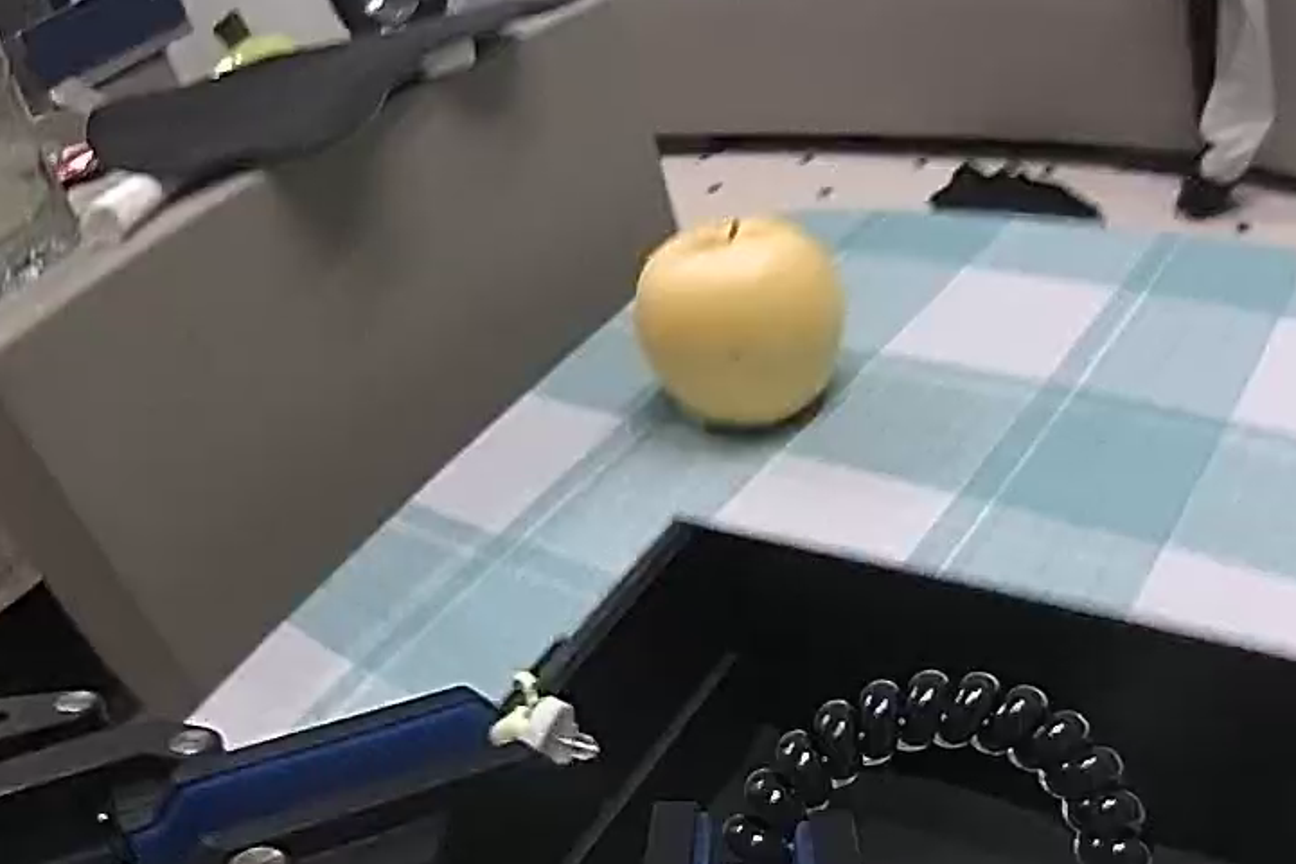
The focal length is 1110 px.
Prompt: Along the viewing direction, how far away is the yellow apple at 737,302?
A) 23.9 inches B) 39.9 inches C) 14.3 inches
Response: C) 14.3 inches

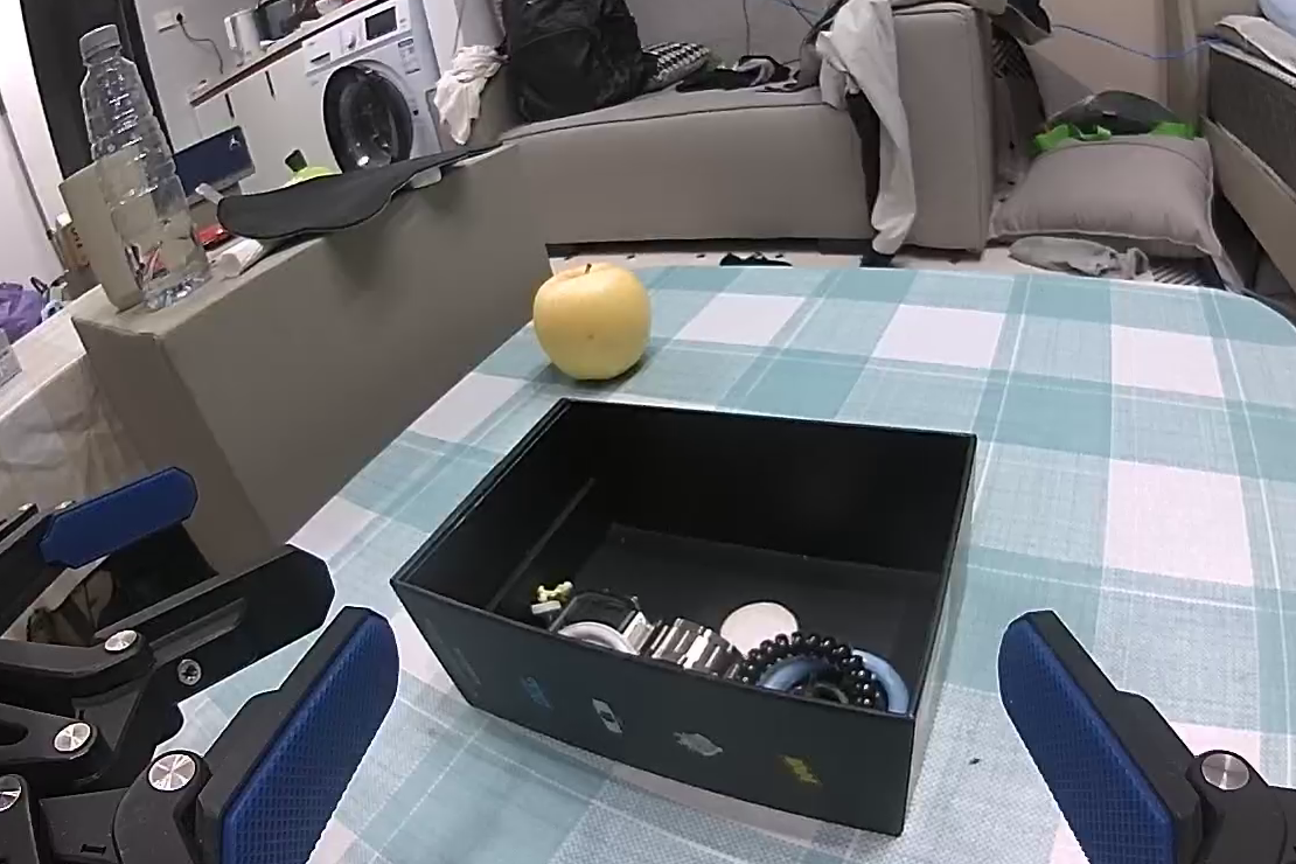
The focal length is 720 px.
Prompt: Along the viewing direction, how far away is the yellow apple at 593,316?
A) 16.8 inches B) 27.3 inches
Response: A) 16.8 inches

